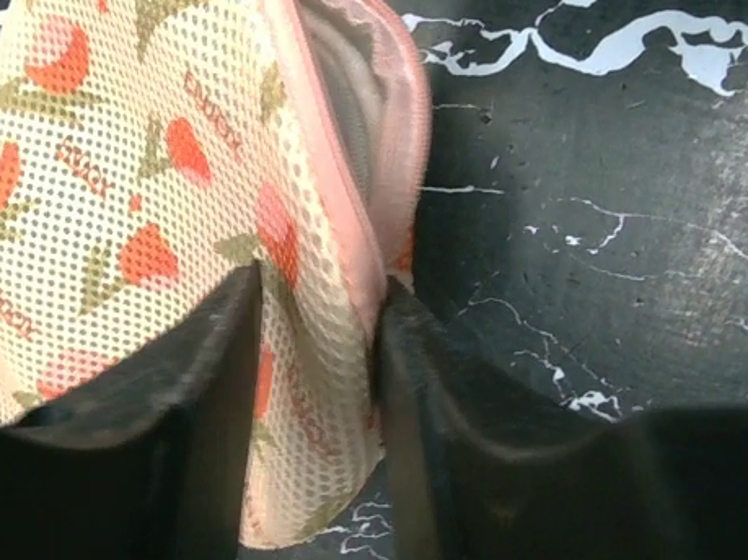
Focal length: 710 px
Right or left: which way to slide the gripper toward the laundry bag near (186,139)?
I'm going with left.
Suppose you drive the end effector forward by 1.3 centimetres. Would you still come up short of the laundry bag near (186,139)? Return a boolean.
true
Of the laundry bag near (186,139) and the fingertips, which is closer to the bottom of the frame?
The fingertips are nearer the bottom of the frame than the laundry bag near (186,139).
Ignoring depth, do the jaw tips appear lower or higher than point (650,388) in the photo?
In the photo, the jaw tips appear higher than point (650,388).
